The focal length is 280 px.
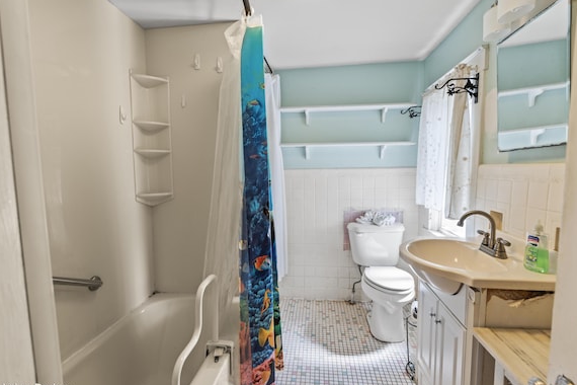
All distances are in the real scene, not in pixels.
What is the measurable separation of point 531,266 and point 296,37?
197 centimetres

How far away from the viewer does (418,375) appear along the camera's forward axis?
173cm

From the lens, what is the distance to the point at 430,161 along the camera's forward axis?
7.44 feet

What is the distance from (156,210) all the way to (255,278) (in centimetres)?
101

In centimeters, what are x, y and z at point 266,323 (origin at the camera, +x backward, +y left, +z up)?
(-141, 11, -66)

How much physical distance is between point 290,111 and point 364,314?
2035mm

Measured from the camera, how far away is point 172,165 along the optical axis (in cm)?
193

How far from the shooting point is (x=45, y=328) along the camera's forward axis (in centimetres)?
32

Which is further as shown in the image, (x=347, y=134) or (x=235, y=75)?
(x=347, y=134)

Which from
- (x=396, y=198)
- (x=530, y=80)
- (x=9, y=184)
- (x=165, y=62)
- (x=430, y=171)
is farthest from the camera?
(x=396, y=198)

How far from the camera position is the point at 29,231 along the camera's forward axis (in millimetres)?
302

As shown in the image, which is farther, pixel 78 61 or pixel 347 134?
pixel 347 134

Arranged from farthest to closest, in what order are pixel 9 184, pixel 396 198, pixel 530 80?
pixel 396 198 > pixel 530 80 > pixel 9 184

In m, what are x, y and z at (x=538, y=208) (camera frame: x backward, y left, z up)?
(-1.28, -1.11, -0.07)

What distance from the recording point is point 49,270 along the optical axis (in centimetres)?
32

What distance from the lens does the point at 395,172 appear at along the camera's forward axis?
2688mm

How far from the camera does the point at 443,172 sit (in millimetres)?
2138

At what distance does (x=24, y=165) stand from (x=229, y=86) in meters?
1.29

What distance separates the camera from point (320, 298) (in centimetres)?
286

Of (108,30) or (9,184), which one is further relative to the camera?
(108,30)

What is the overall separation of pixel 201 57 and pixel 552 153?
197 cm

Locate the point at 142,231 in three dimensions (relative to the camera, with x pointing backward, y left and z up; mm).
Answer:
(-1854, 992, -263)

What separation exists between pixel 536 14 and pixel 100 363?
269 centimetres
